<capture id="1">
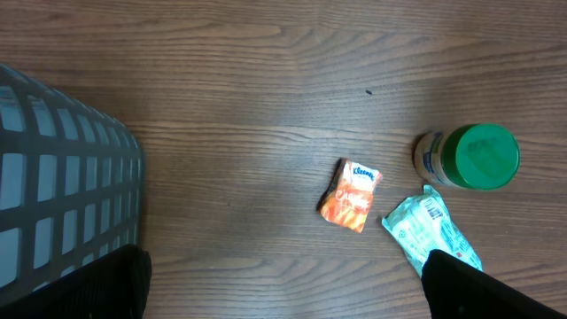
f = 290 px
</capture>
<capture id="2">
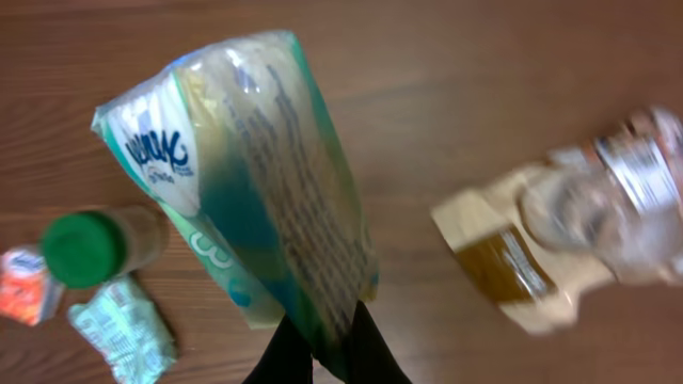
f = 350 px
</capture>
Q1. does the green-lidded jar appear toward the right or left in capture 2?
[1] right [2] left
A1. 2

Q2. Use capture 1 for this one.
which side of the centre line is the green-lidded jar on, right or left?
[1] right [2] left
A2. 1

